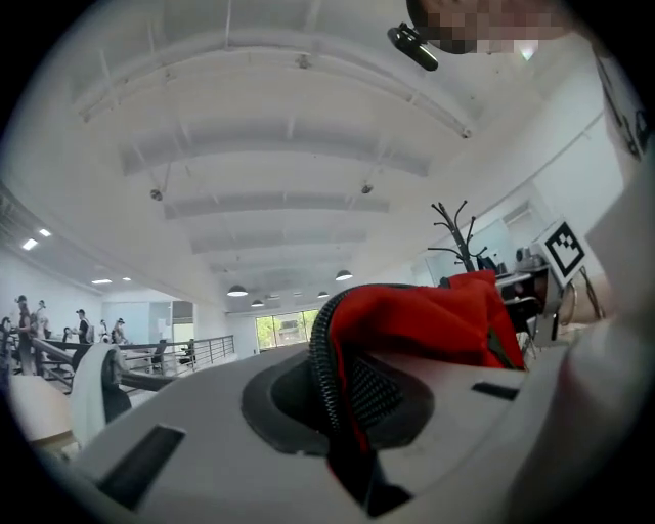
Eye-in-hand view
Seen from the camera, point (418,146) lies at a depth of 2.249m.
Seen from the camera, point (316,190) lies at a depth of 3.216m.
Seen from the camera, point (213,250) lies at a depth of 3.889m.
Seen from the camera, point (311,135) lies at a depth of 1.980m.
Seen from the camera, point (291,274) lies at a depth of 6.393m.
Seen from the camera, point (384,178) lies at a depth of 3.071m.
